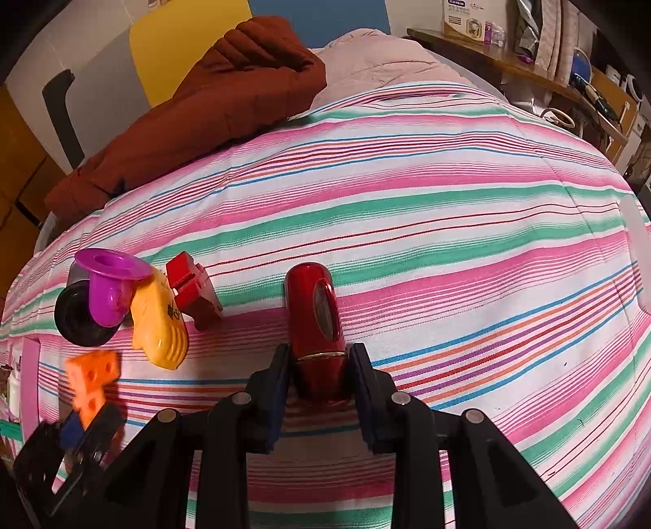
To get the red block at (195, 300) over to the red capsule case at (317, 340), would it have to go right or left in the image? Right.
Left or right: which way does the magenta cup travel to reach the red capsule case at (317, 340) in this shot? Right.
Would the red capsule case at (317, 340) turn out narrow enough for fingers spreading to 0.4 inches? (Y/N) N.
